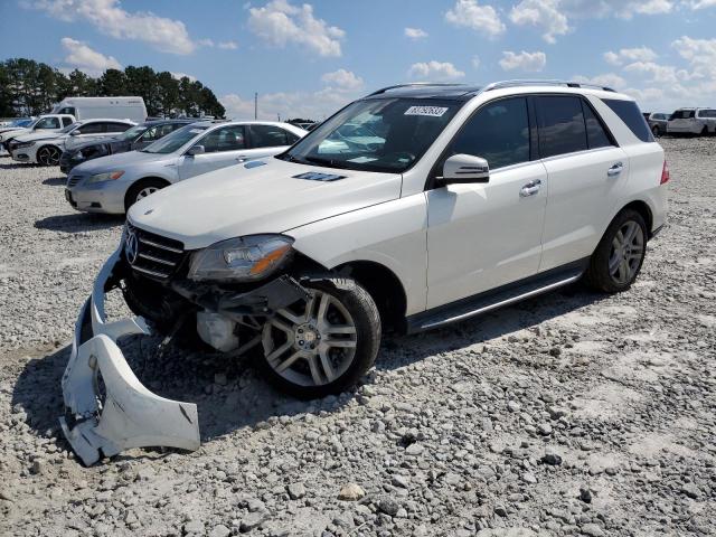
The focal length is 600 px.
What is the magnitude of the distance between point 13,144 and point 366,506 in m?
22.1

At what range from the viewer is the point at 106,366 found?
3.00 metres

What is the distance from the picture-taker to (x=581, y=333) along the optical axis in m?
4.66

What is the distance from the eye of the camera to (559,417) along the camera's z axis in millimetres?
3420

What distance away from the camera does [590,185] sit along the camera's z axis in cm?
476

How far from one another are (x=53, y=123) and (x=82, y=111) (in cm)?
365

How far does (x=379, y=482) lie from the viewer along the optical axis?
9.38 feet

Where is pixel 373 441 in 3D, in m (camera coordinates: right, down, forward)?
(0.08, 0.92, 3.21)

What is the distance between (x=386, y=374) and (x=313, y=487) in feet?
4.01

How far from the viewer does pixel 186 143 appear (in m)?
9.69

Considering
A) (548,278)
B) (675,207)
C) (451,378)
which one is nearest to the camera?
(451,378)

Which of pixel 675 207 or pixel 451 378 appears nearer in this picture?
pixel 451 378

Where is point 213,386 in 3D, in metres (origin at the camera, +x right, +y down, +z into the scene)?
(-0.91, 0.74, 3.76)

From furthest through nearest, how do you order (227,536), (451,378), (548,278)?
(548,278), (451,378), (227,536)

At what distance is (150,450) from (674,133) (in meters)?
39.9

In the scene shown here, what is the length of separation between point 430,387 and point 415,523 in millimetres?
1261

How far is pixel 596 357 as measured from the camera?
13.9 feet

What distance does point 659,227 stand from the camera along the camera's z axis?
18.3 feet

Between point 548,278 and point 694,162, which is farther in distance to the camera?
point 694,162

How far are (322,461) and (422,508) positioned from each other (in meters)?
0.59

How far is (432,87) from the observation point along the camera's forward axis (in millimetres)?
4746

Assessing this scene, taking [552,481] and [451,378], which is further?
[451,378]

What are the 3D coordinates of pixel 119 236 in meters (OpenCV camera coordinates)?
(-3.29, -0.44, 8.28)
